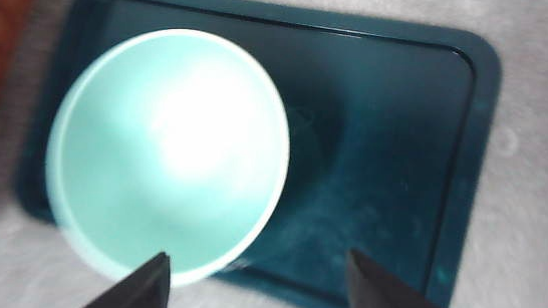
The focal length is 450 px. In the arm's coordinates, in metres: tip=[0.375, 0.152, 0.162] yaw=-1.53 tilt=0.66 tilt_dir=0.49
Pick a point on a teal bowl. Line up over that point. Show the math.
Teal bowl: at (169, 147)
Where the gripper would land: (330, 262)
Gap right in the picture ≈ -0.093 m
Gap up in the picture ≈ 0.066 m
Picture right, in the arm's axes = (cos(yaw), sin(yaw)) = (cos(-1.53), sin(-1.53)) = (0.041, -0.999)
Picture up, in the arm's axes = (-sin(yaw), cos(yaw)) = (0.999, 0.041)
Move = gap right × picture right + gap up × picture up = -0.093 × (0.041, -0.999) + 0.066 × (0.999, 0.041) = (0.062, 0.096) m
New position = tip + move = (0.375, 0.152) + (0.062, 0.096) = (0.437, 0.248) m
Length of the move = √(0.062² + 0.096²) = 0.114 m
Lined up before moving (within 0.02 m)? 0.114 ≥ 0.02, so no
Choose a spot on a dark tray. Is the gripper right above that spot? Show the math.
Dark tray: at (389, 100)
Where the gripper would land: (330, 262)
Gap right in the picture ≈ 0.035 m
Gap up in the picture ≈ 0.086 m
Picture right, in the arm's axes = (cos(yaw), sin(yaw)) = (cos(-1.53), sin(-1.53)) = (0.041, -0.999)
Picture up, in the arm's axes = (-sin(yaw), cos(yaw)) = (0.999, 0.041)
Move = gap right × picture right + gap up × picture up = 0.035 × (0.041, -0.999) + 0.086 × (0.999, 0.041) = (0.087, -0.031) m
New position = tip + move = (0.375, 0.152) + (0.087, -0.031) = (0.462, 0.121) m
Length of the move = √(0.087² + (-0.031)²) = 0.092 m
Lined up (within 0.02 m)? 0.092 ≥ 0.02, so no
